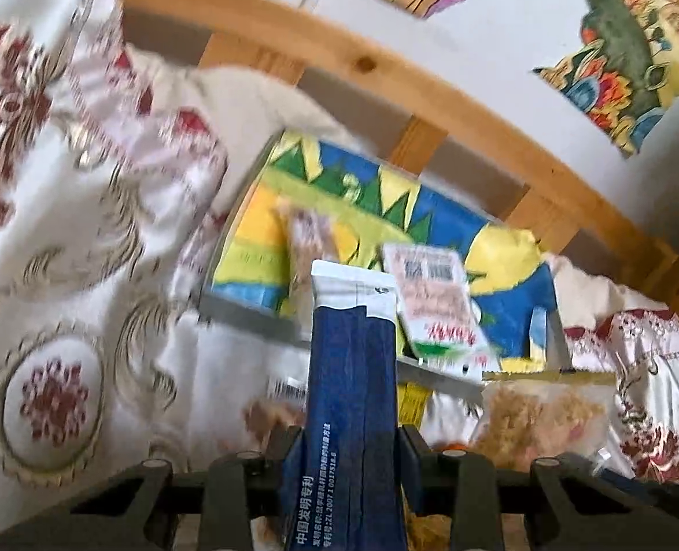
Of the surface at [585, 223] and the surface at [179, 409], the one with the larger depth is the surface at [585, 223].
The distance separating the surface at [585, 223] and the surface at [86, 462] is roughly 0.665 m.
Of the surface at [86, 462] and the surface at [673, 220], the one farther from the camera is the surface at [673, 220].
In this image, the depth of the surface at [535, 65] is roughly 0.509 m.
The camera's distance to the surface at [481, 274] comes out to 0.489 m.
